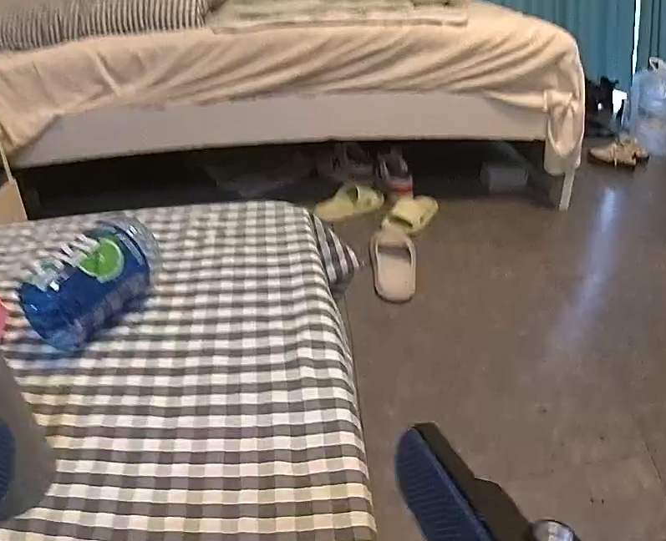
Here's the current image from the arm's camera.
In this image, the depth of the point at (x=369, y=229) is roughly 155.8cm.
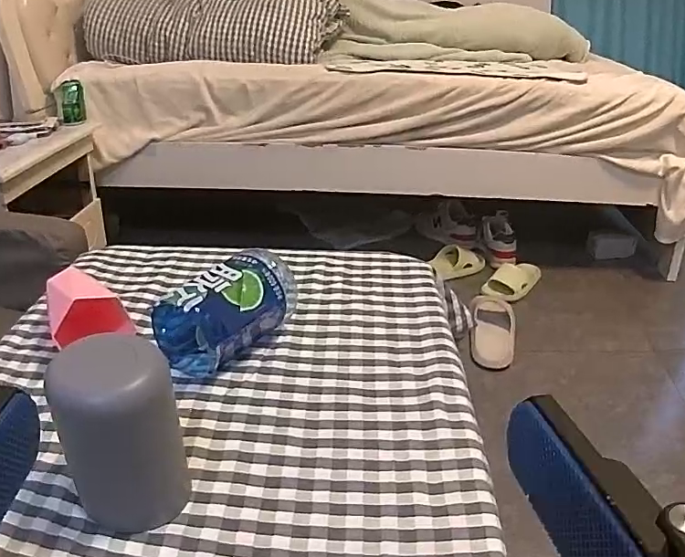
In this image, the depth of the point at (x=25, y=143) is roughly 119.9cm.
